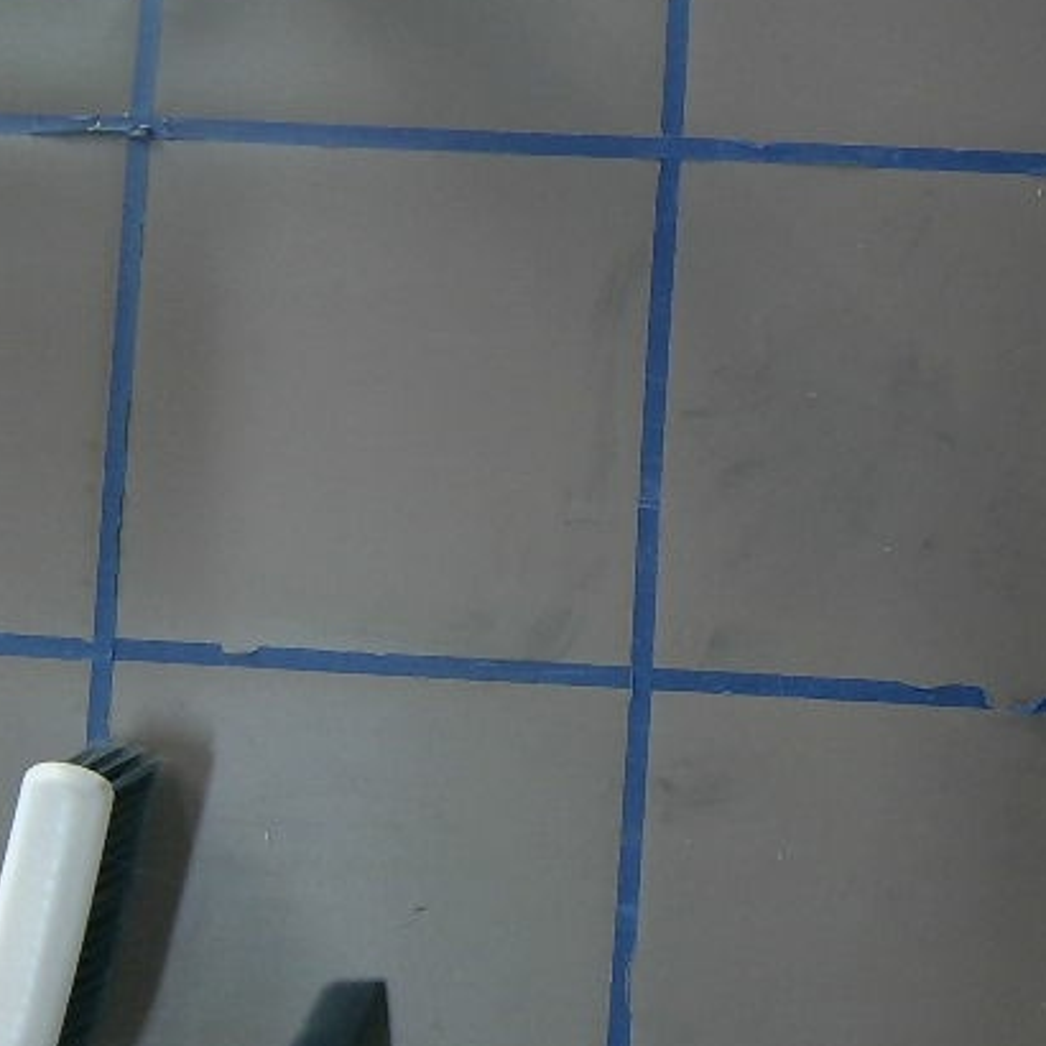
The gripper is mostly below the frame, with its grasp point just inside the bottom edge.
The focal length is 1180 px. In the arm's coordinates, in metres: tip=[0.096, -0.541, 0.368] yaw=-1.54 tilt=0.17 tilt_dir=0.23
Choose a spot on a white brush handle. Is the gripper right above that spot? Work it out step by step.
White brush handle: pixel (59, 822)
Going straight down, the gripper lands at: (718, 762)
Error right in the picture ≈ -0.266 m
Error up in the picture ≈ -0.014 m
Picture right, in the arm's axes = (cos(yaw), sin(yaw)) = (cos(-1.54), sin(-1.54)) = (0.031, -1.000)
Picture up, in the arm's axes = (-sin(yaw), cos(yaw)) = (1.000, 0.031)
Move = error right × picture right + error up × picture up = -0.266 × (0.031, -1.000) + (-0.014) × (1.000, 0.031) = (-0.022, 0.266) m
Goal = tip + move = (0.096, -0.541) + (-0.022, 0.266) = (0.074, -0.275) m
Distance to move = √((-0.022)² + 0.266²) = 0.267 m
Lined up (within 0.02 m)? 0.267 ≥ 0.02, so no
